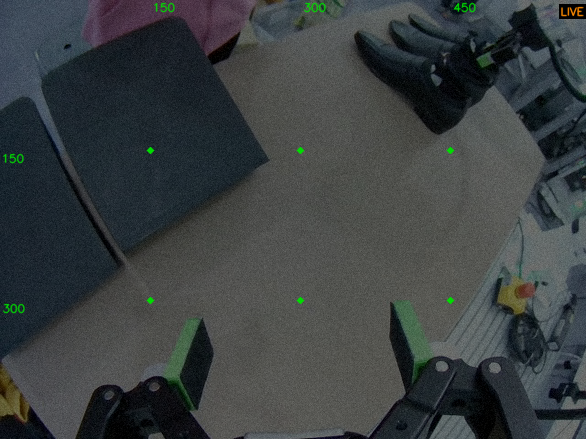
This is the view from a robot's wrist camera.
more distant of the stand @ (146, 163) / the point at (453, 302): The point at (453, 302)
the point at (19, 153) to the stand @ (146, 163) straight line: 16.5 cm
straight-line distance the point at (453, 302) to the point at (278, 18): 179.5 cm
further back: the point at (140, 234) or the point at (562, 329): The point at (562, 329)
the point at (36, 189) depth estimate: 29.4 cm
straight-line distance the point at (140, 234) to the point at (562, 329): 111.2 cm
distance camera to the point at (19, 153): 28.4 cm
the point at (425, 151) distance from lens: 59.2 cm
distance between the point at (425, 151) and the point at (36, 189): 62.5 cm
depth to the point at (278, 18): 166.6 cm
